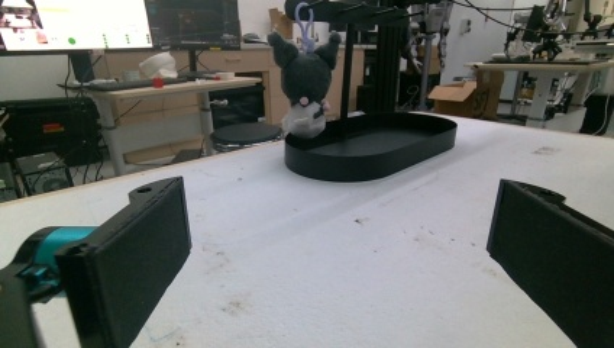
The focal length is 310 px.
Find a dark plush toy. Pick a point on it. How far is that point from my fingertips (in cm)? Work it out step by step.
Where the fingertips would meet: pixel (336, 191), depth ≈ 11.2 cm
Dark plush toy: pixel (307, 68), depth ≈ 36.5 cm
Ahead = object depth − fingertip depth = 36.5 − 11.2 = 25.3 cm
Right of the fingertips ≈ -0.9 cm
Down from the fingertips ≈ -12.7 cm
Straight-line distance = √(ahead² + right² + down²) = √(25.3² + (-0.9)² + (-12.7)²) = 28.3 cm
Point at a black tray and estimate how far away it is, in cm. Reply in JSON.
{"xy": [367, 145], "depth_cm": 46.9}
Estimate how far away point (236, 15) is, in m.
1.849
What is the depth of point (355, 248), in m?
0.225
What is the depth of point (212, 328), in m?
0.161
